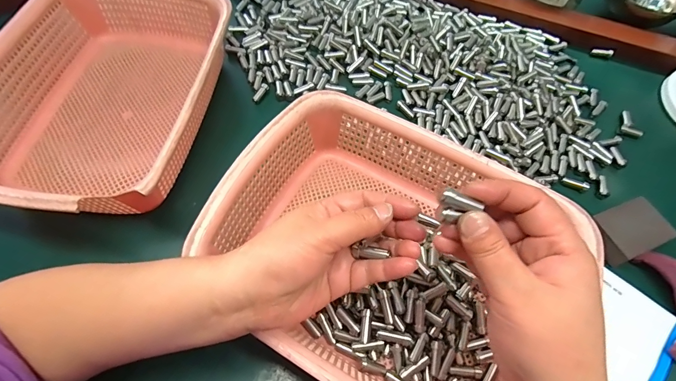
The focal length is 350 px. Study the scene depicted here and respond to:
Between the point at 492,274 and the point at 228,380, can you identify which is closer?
the point at 492,274

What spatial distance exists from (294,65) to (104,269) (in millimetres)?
313

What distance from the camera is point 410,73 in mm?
452

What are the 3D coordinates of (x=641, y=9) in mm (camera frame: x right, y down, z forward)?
(431, -258, 501)

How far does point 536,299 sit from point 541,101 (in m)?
0.33

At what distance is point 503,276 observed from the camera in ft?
0.60

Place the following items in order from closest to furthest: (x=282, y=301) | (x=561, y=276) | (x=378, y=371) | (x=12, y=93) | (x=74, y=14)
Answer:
1. (x=561, y=276)
2. (x=282, y=301)
3. (x=378, y=371)
4. (x=12, y=93)
5. (x=74, y=14)

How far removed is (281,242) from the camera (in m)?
0.21

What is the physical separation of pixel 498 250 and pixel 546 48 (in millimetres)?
423

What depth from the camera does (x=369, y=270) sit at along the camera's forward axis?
236 millimetres

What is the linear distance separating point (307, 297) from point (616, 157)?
1.300 feet

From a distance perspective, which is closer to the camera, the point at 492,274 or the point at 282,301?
the point at 492,274

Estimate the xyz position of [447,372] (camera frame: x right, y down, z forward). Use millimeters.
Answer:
(90, 150, 291)

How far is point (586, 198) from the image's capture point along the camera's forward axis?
0.40 metres

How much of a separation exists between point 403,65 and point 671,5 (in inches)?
15.57

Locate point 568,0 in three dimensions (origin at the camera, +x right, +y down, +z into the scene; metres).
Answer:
(0.324, -0.266, 0.496)

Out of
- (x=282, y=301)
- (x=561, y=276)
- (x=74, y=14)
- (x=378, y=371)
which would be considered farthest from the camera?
(x=74, y=14)

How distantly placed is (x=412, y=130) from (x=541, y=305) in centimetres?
18.6

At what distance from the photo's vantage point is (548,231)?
0.627 feet

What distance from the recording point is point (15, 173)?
37.5 cm

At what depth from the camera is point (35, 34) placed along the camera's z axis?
385 mm

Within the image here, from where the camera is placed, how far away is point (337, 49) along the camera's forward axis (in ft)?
1.51
